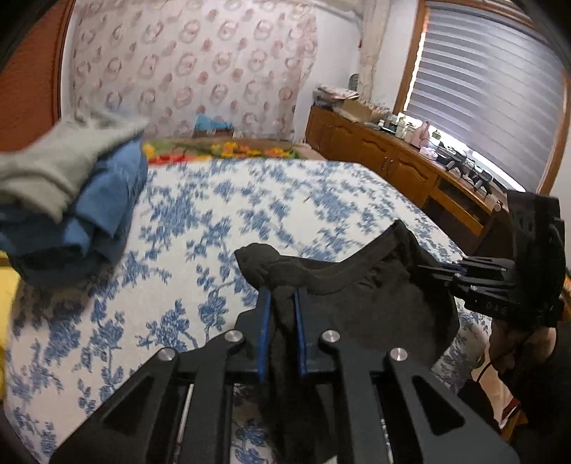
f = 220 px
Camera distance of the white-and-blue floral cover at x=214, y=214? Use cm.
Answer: 25.8 centimeters.
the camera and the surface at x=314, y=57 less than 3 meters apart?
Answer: Yes.
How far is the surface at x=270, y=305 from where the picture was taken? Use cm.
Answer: 11.2 centimeters.
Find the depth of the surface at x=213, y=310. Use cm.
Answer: 16.4 centimeters.
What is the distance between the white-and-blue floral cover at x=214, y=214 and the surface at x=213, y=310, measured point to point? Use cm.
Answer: 13.0 centimeters.
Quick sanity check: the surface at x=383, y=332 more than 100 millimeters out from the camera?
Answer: Yes.
